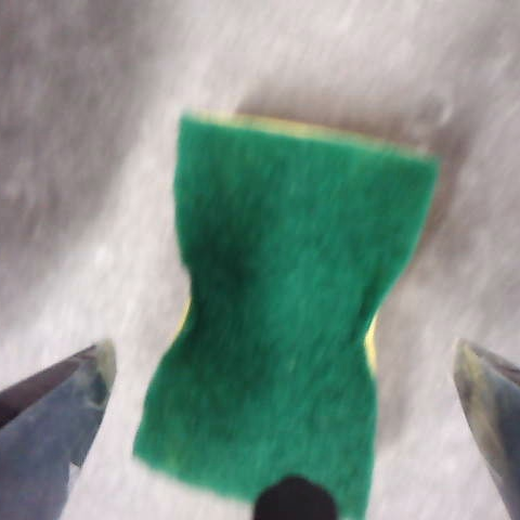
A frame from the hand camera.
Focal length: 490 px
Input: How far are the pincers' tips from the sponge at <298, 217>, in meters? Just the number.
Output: 0.039
